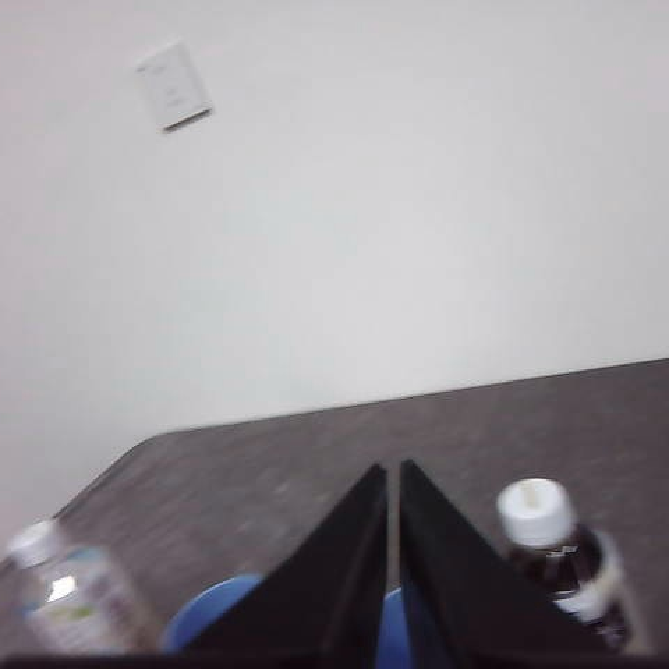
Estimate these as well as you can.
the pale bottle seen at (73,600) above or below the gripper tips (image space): below
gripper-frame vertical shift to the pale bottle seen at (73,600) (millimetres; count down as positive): 260
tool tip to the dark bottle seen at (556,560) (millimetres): 202
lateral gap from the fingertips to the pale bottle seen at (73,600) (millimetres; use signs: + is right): -221
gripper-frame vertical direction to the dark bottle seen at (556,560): down
